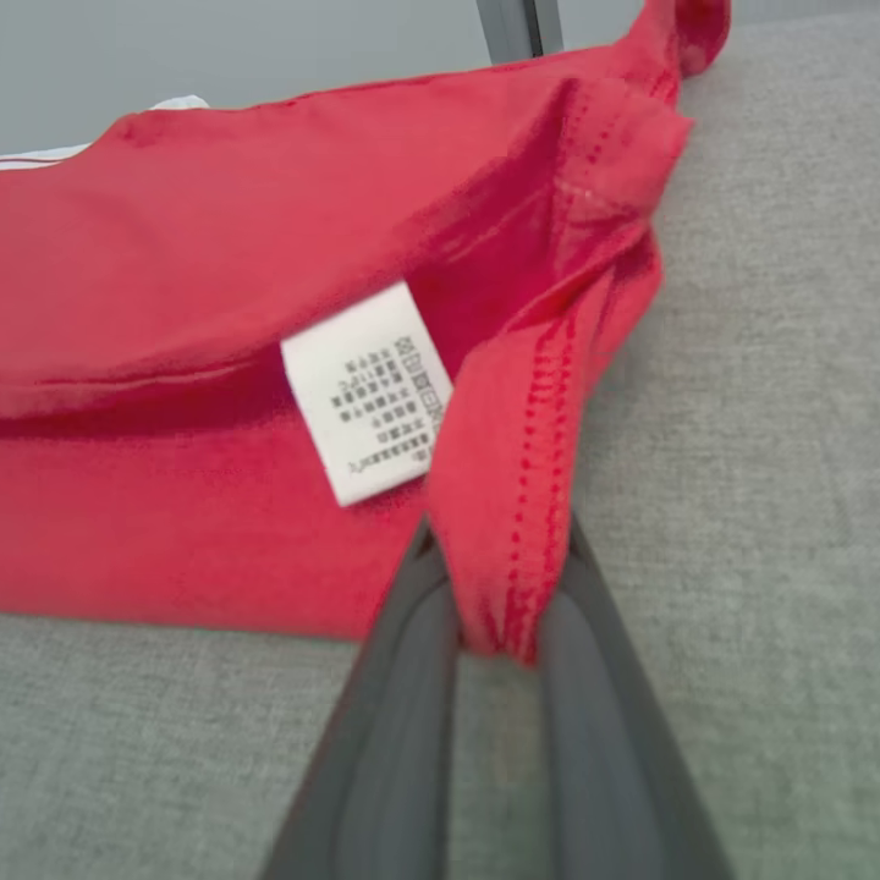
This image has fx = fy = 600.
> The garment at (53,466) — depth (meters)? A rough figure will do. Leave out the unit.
0.14
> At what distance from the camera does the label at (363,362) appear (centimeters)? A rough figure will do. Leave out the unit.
10
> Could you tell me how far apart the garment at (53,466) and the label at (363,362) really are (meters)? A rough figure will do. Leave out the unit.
0.09
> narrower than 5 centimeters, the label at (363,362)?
yes
